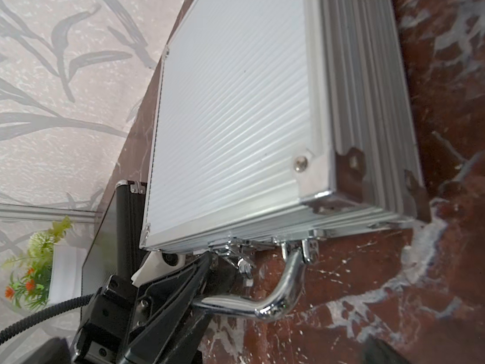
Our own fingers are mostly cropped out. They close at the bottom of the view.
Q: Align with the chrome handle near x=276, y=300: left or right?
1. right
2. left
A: 1
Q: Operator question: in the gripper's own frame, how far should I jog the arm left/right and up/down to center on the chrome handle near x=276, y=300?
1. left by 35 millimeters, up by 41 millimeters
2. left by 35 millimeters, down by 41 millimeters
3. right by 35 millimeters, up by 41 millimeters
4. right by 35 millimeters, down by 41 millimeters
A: 4
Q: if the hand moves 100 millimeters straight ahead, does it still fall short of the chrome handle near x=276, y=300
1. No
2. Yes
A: 1
